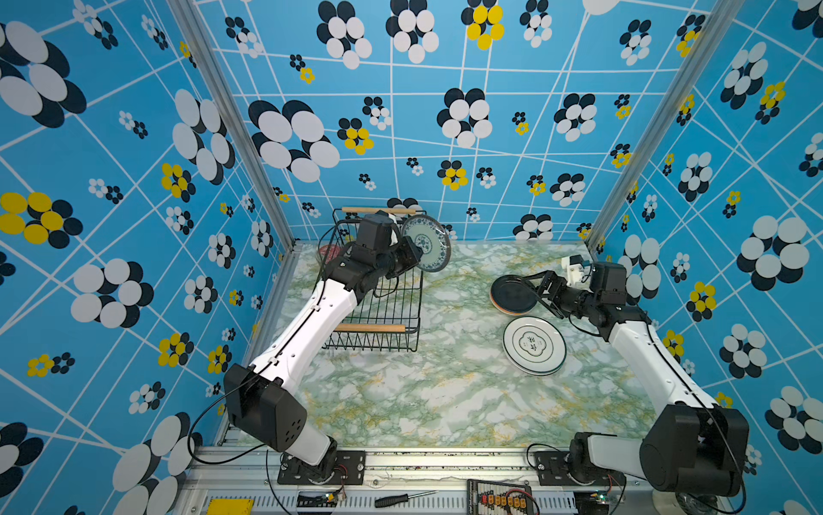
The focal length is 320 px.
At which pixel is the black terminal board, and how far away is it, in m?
(485, 496), 0.702 m
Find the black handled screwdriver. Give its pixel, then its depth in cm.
(400, 498), 71.2 cm
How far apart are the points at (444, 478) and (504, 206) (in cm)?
86.5
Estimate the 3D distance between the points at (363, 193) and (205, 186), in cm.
46.3
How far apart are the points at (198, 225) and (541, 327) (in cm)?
96.8
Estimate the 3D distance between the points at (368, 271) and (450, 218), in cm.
69.9
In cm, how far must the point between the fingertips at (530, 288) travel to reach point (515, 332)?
18.5
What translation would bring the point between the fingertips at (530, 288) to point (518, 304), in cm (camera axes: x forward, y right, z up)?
18.2, 2.4, -6.0
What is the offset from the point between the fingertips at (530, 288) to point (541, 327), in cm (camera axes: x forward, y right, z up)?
12.5, 7.8, -12.5
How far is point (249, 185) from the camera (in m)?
0.994
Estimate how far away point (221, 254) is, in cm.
86.0
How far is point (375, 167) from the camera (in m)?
1.028
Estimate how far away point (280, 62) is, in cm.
79.7
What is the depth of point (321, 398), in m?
0.857
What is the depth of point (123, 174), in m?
0.582
